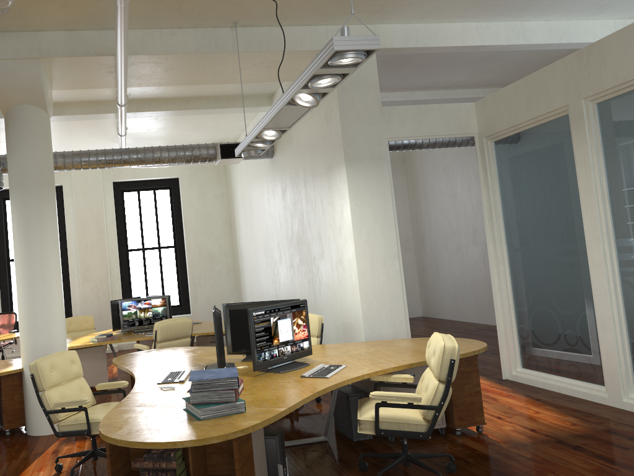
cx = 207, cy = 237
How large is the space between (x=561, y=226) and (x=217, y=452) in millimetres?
4580

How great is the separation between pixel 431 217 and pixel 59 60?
10010 millimetres

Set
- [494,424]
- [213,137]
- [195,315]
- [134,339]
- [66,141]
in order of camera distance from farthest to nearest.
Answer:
[195,315]
[213,137]
[66,141]
[134,339]
[494,424]

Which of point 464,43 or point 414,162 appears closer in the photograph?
point 464,43

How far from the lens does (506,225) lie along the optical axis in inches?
259

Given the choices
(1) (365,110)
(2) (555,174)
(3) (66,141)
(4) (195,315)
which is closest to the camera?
(2) (555,174)

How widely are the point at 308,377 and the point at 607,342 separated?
3.18m

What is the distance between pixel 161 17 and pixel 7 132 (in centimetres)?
218

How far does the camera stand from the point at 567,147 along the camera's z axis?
5.59 m

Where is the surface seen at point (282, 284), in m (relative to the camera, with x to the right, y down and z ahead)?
(1.30, 0.80, 9.46)

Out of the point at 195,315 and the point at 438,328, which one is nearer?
the point at 438,328

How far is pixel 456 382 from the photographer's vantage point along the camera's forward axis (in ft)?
15.7

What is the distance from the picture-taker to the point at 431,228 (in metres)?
13.2

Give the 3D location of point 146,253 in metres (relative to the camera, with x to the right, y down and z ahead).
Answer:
(-2.30, 0.60, 20.71)

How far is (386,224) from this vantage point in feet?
21.4

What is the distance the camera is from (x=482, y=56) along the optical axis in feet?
26.9

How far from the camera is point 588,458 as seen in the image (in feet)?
13.3

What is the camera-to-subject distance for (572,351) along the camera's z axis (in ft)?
18.8

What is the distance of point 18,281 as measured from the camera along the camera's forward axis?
621 cm

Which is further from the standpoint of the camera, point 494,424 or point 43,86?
point 43,86

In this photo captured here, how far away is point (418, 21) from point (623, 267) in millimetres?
3591

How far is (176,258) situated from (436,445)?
9245 millimetres

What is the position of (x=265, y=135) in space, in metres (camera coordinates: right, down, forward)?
(0.57, -0.99, 5.31)
